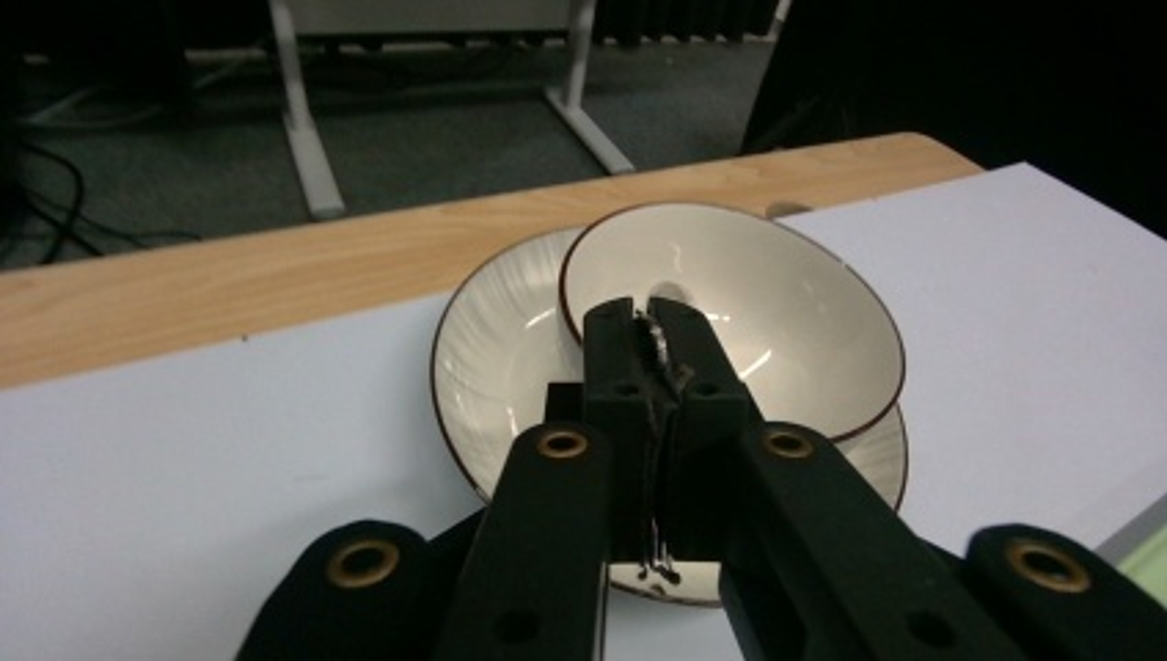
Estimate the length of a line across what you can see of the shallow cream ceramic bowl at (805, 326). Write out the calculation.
Real size ≈ 11.4 cm
Edge pixels: (582, 236), (902, 378)
Size in the image = √((902 - 582)² + (378 - 236)²) = 350 px
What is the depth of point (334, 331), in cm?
25.6
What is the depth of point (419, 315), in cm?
27.1
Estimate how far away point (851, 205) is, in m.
0.40
